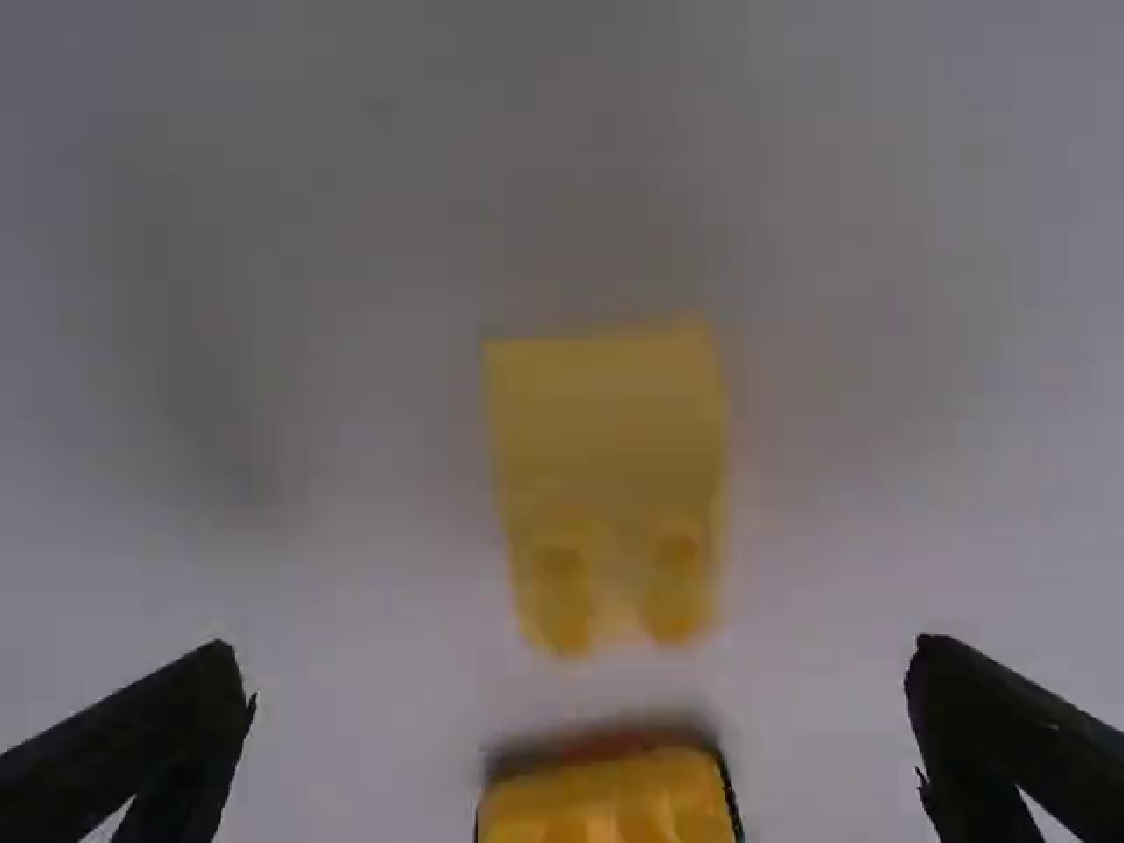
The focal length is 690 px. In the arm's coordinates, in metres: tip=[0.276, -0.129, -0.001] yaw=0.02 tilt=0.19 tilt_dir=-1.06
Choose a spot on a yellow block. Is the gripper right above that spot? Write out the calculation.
Yellow block: at (606, 475)
Spot straight below the gripper: (563, 523)
Gap right in the image ≈ 0.006 m
Gap up in the image ≈ 0.017 m
Image right, in the arm's axes = (cos(yaw), sin(yaw)) = (cos(0.02), sin(0.02)) = (1.000, 0.020)
Image up, in the arm's axes = (-sin(yaw), cos(yaw)) = (-0.020, 1.000)
Move = gap right * image right + gap up * image up = 0.006 * (1.000, 0.020) + 0.017 * (-0.020, 1.000) = (0.006, 0.017) m
Goal = tip + move = (0.276, -0.129) + (0.006, 0.017) = (0.282, -0.112) m
Distance to move = sqrt(0.006^2 + 0.017^2) = 0.018 m
Lined up (within 0.02 m)? 0.018 < 0.02, so yes
